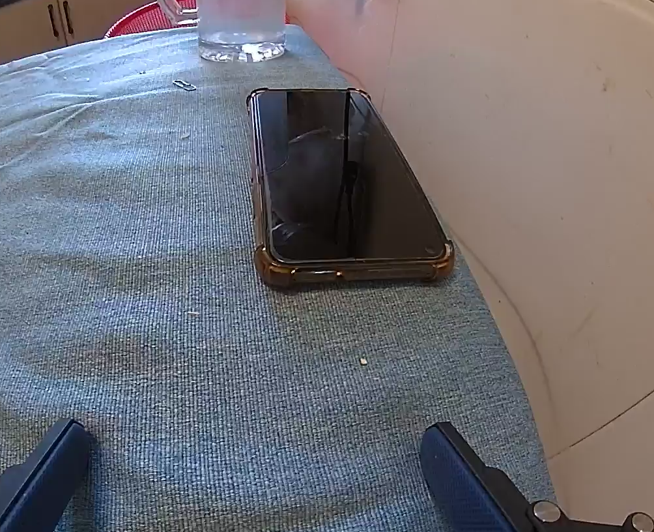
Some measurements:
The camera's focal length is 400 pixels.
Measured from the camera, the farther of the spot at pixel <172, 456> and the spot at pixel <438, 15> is the spot at pixel <438, 15>.
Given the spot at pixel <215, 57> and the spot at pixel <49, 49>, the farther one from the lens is the spot at pixel <49, 49>.
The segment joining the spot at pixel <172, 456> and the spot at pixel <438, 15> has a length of 15.7 in.
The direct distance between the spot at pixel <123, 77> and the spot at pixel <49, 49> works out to 45.7 in.
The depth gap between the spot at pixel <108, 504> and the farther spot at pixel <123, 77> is 7.9 in.
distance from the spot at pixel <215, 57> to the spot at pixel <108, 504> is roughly 13.4 in
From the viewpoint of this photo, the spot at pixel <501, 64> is 10.1 in away.
